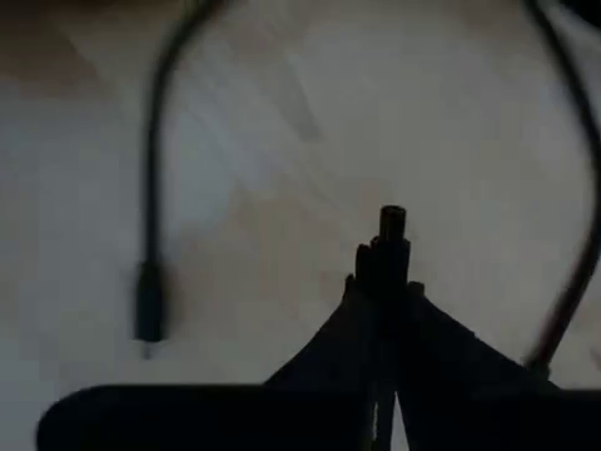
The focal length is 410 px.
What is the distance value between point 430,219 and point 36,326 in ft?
0.507

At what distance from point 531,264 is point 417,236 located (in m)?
0.052

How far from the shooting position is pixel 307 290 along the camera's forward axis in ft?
0.528

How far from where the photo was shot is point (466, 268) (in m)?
0.162

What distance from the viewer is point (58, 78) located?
15.5 cm

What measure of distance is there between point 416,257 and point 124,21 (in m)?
0.140

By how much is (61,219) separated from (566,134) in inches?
7.95

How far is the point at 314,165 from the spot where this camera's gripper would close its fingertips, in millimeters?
68

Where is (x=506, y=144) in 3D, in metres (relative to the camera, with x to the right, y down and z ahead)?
(0.085, -0.033, 0.159)

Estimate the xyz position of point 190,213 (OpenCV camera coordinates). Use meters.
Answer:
(-0.041, -0.004, 0.158)

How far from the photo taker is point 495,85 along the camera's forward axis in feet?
0.517

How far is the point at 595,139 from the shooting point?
0.526 ft

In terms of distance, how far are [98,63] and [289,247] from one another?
0.316ft

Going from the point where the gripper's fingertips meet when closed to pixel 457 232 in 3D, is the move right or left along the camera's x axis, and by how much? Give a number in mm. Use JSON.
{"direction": "right", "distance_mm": 42}

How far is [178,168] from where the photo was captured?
157 mm

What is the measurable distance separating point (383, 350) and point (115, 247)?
0.364 feet

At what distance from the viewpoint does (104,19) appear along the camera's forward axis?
15.3 centimetres

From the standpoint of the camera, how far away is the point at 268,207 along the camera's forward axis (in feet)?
0.521

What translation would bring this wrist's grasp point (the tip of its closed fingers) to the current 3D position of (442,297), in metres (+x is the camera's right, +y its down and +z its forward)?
(0.037, 0.011, 0.055)

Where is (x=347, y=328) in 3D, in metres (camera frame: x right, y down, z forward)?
(0.009, 0.019, 0.075)

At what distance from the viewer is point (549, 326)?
165 millimetres

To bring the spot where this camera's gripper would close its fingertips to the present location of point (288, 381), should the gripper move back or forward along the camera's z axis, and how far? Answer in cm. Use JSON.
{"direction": "back", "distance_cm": 5.0}
